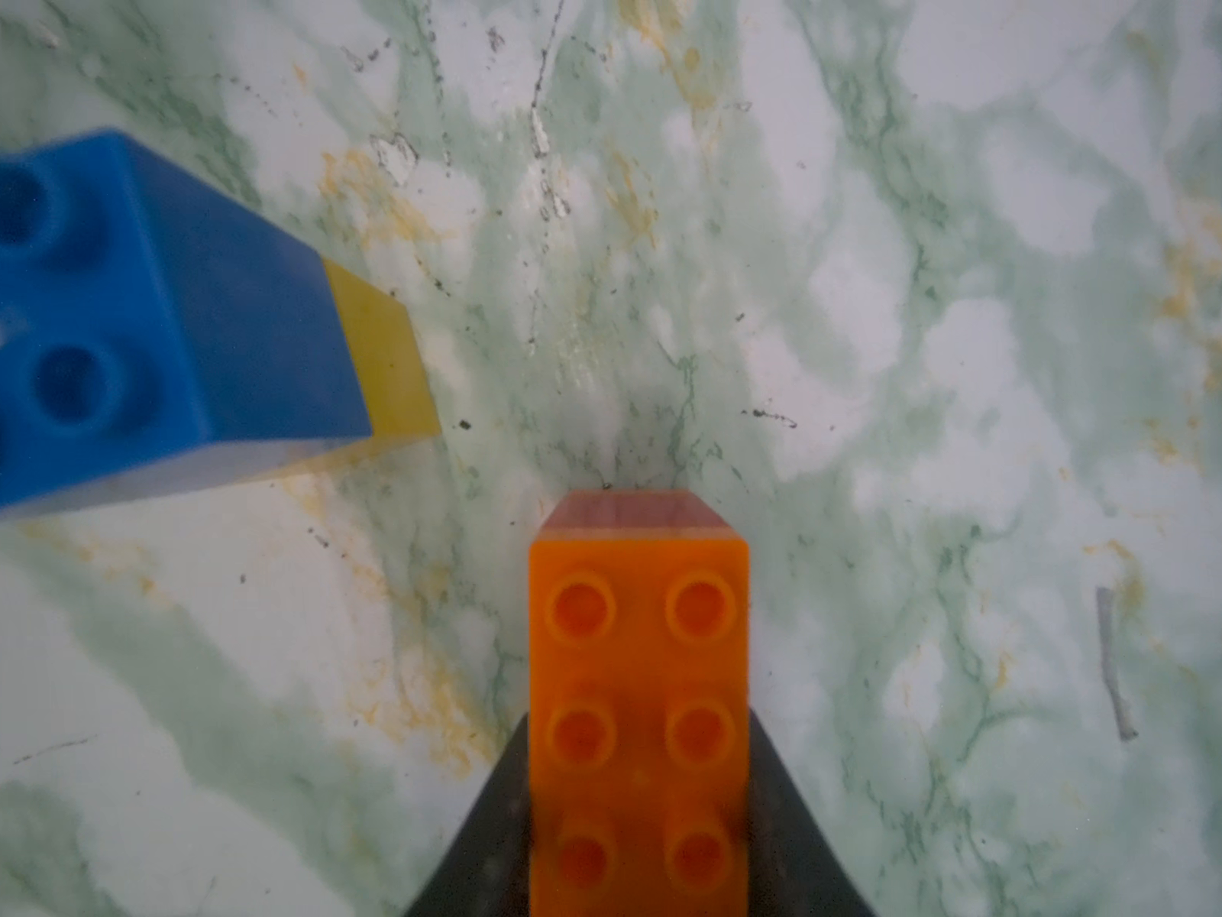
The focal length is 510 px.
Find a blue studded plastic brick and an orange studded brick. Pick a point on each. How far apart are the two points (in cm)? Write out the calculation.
Blue studded plastic brick: at (102, 335), depth ≈ 5.0 cm
Orange studded brick: at (637, 565), depth ≈ 7.1 cm
Offset across the image ≈ 5.9 cm
Depth offset = 7.1 − 5.0 = 2.1 cm
Straight-line distance = √(offset across the image² + depth offset²) = √(5.9² + 2.1²) = 6.3 cm
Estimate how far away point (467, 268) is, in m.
0.127
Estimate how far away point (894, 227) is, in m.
0.134
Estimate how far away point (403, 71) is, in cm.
12.4
